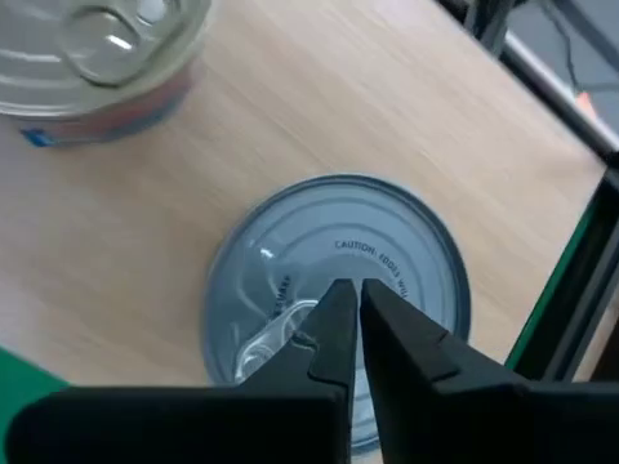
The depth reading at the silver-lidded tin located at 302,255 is 151 millimetres.
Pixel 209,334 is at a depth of 146 millimetres.
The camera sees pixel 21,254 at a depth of 133 millimetres.
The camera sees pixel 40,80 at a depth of 98 millimetres.
